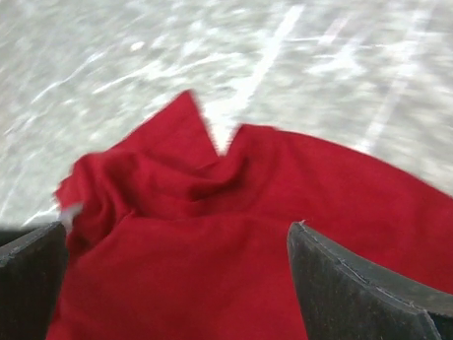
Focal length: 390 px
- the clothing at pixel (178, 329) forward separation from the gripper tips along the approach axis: 0.029m
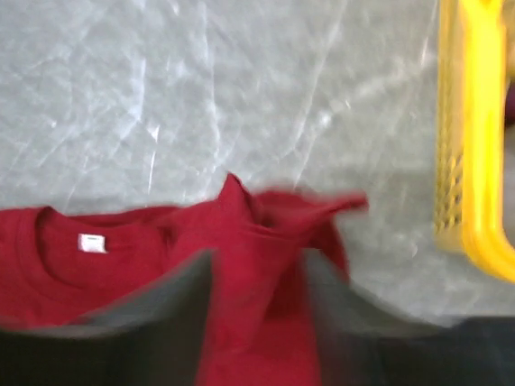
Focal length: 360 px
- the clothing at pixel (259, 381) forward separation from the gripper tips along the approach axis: 0.027m
